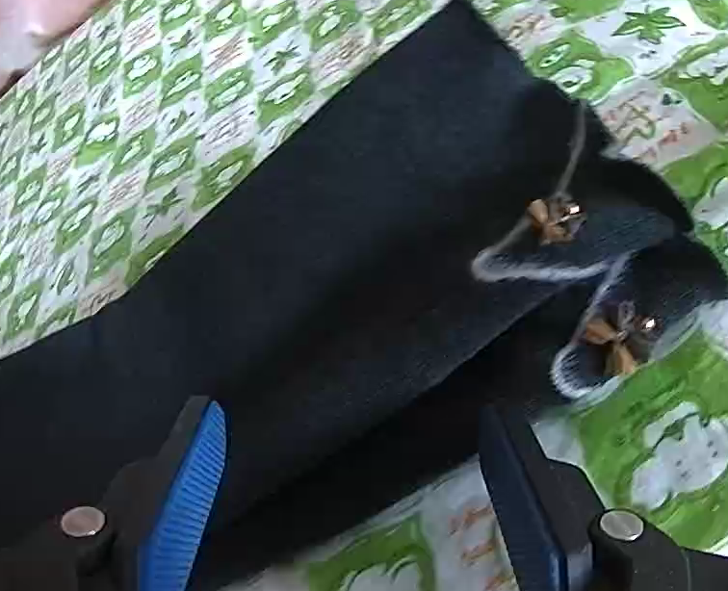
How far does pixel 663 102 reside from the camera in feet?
0.548

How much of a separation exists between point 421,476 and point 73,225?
31.1 cm

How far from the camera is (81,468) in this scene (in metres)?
0.212

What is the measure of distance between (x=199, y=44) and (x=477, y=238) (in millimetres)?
354

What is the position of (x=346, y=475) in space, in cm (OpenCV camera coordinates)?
(-0.4, 4.7, 14.9)

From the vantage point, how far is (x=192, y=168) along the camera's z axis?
32.9 cm

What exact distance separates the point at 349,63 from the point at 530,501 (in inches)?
10.97

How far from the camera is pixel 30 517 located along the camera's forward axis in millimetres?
210

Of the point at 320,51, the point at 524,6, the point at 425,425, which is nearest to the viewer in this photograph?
the point at 425,425

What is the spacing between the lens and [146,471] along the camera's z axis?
0.090m

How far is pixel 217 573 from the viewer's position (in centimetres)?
16.0

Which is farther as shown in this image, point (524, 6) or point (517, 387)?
point (524, 6)

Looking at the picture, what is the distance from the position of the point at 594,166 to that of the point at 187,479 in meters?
0.113

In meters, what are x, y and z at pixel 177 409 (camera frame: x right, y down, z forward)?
(-0.065, 0.041, 0.198)

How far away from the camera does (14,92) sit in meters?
0.531

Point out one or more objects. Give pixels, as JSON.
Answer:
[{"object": "pants", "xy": [337, 239]}]

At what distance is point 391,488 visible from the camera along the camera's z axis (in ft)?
0.471

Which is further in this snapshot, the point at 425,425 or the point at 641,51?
the point at 641,51
